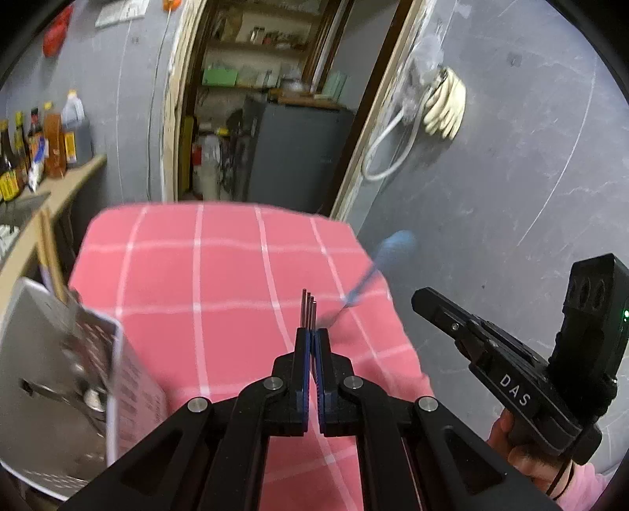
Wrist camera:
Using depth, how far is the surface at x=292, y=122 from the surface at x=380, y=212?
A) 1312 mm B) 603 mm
B
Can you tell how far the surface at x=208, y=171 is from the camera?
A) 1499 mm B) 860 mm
A
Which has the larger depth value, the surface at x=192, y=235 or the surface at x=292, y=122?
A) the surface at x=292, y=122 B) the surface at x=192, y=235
A
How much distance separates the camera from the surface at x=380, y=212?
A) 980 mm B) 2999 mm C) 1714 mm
A
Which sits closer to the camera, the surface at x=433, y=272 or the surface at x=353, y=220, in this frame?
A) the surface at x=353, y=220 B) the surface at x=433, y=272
B
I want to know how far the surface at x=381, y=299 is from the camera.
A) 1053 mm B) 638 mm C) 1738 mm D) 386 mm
D
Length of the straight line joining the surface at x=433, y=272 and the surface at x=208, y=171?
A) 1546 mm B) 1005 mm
A
